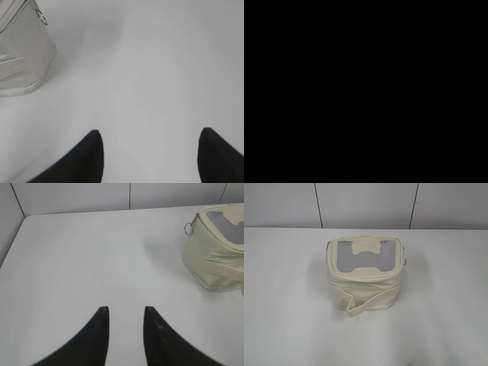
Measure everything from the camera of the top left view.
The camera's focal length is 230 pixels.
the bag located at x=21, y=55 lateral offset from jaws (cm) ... 19.1 to the left
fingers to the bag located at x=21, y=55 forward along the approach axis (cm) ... 25.8
